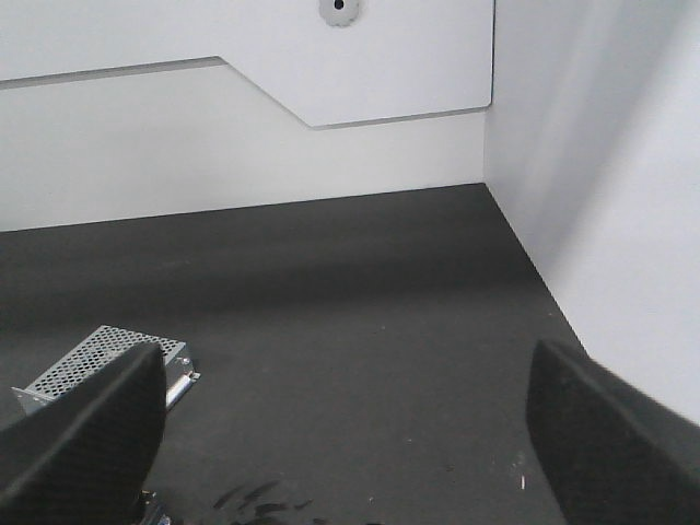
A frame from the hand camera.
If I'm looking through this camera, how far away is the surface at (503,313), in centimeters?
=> 57.1cm
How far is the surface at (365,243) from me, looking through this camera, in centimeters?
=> 73.6cm
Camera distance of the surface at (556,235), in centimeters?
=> 56.5cm
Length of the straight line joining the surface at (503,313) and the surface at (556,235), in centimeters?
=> 9.7cm
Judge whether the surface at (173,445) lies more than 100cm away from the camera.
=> no
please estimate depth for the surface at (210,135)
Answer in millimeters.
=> 815mm
